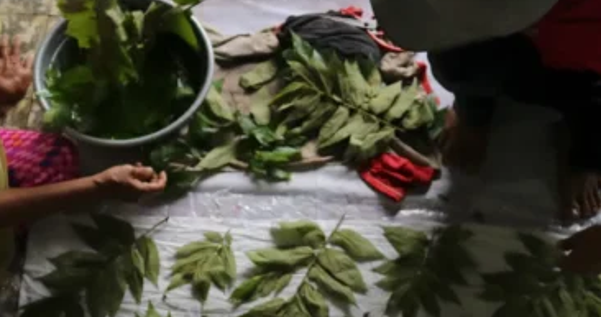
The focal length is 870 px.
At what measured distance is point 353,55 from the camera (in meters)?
1.60

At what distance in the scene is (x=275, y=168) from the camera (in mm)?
1547

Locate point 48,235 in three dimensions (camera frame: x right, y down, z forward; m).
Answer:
(-0.43, 0.13, 1.48)

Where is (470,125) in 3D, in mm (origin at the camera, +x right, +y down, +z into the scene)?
(291, -56, 1501)

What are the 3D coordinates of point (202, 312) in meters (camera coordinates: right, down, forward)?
(-0.16, 0.25, 1.42)

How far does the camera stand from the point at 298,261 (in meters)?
1.45

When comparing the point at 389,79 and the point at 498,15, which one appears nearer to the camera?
the point at 498,15

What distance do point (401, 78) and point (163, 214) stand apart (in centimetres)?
50

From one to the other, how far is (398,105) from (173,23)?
1.38 ft

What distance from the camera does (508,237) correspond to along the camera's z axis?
1489 mm

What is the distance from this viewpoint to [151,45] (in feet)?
4.94

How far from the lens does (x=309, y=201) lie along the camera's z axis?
1532mm

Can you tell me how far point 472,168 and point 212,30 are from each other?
1.81 feet

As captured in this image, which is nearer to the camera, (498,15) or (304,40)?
(498,15)

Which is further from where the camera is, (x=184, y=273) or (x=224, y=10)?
(x=224, y=10)

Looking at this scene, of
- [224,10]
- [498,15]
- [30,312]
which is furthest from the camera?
[224,10]

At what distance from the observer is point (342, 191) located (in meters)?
1.54

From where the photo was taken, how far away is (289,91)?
1571mm

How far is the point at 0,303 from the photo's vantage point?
1.44 m

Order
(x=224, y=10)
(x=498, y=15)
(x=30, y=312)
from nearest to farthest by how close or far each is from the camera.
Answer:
(x=498, y=15), (x=30, y=312), (x=224, y=10)

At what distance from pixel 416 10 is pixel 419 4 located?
1 cm

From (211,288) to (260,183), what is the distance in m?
0.22

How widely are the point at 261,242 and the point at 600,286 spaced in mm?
569
